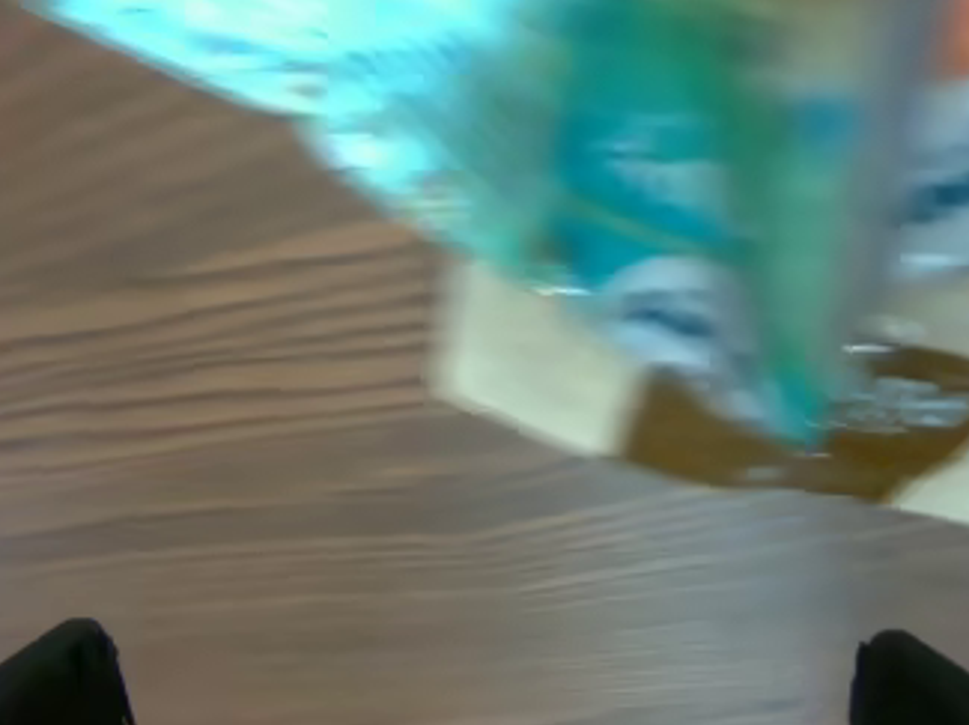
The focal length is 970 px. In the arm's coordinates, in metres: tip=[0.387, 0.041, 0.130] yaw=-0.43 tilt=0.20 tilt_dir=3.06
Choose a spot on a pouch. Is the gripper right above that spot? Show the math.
Pouch: at (875, 398)
Going straight down, the gripper lands at: (627, 196)
Offset right in the picture ≈ 0.054 m
Offset up in the picture ≈ -0.028 m
Picture right, in the arm's axes = (cos(yaw), sin(yaw)) = (cos(-0.43), sin(-0.43)) = (0.909, -0.417)
Picture up, in the arm's axes = (-sin(yaw), cos(yaw)) = (0.417, 0.909)
Move = offset right · picture right + offset up · picture up = 0.054 · (0.909, -0.417) + (-0.028) · (0.417, 0.909) = (0.037, -0.048) m
New position = tip + move = (0.387, 0.041) + (0.037, -0.048) = (0.424, -0.007) m
Distance to move = √(0.037² + (-0.048)²) = 0.061 m
Lined up (within 0.02 m)? 0.061 ≥ 0.02, so no
